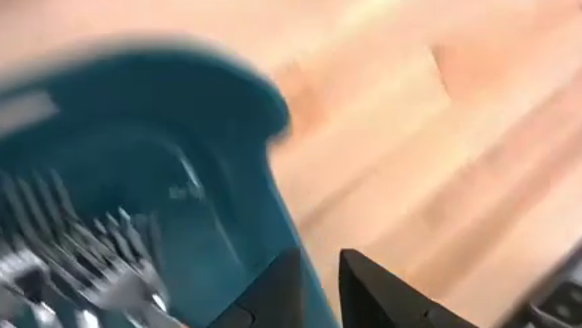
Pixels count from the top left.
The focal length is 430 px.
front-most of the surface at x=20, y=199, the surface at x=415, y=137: the surface at x=20, y=199
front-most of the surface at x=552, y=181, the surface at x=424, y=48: the surface at x=424, y=48
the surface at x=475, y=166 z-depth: 325 millimeters
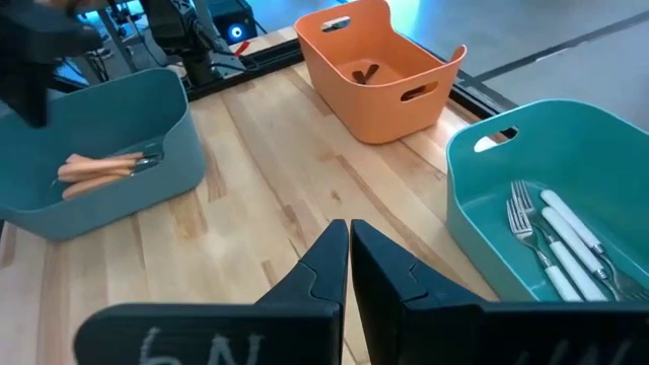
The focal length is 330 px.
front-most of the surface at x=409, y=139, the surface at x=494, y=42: the surface at x=409, y=139
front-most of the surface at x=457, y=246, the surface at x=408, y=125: the surface at x=457, y=246
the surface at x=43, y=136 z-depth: 498 millimeters
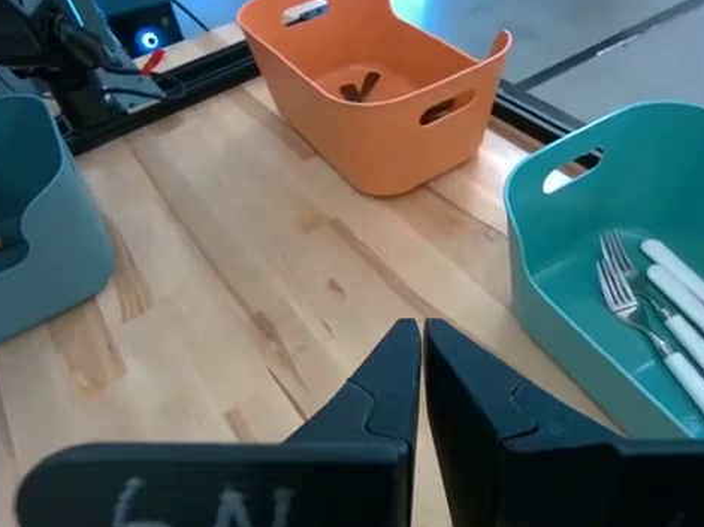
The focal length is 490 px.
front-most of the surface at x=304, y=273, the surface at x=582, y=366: the surface at x=582, y=366
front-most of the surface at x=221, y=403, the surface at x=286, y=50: the surface at x=221, y=403
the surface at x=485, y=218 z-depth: 446 millimeters
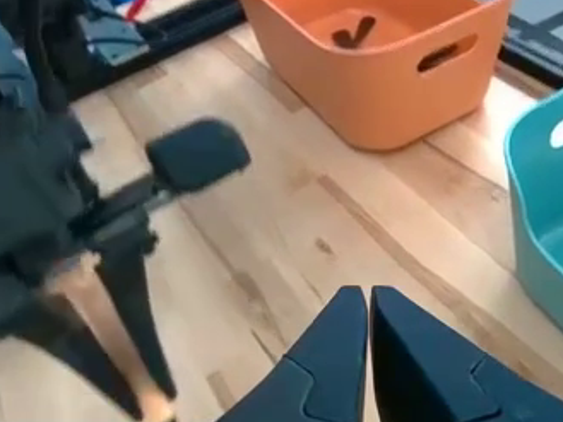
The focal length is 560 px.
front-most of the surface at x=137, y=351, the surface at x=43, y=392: the surface at x=137, y=351
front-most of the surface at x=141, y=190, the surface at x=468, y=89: the surface at x=141, y=190
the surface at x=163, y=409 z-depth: 259 millimeters
